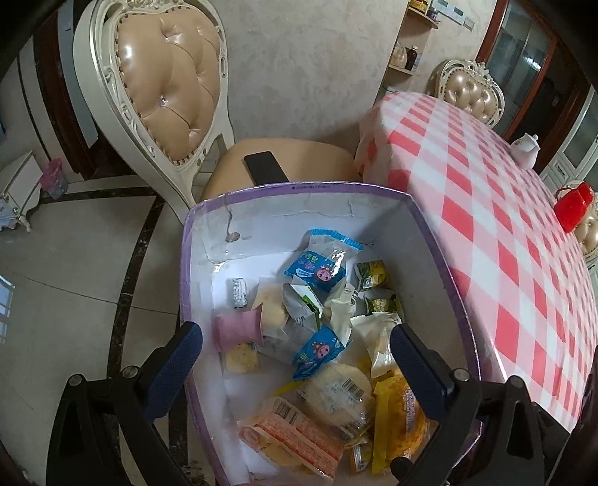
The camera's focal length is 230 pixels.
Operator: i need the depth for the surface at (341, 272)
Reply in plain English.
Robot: 0.262 m, roughly.
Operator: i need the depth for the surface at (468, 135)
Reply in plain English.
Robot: 0.432 m, roughly.
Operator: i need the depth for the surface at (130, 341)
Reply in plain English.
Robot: 0.682 m, roughly.
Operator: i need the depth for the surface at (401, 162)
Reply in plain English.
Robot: 0.262 m, roughly.
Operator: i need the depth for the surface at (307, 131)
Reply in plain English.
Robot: 0.978 m, roughly.
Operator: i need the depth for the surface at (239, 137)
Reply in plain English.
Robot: 0.998 m, roughly.
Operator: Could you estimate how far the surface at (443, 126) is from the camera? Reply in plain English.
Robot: 0.403 m, roughly.
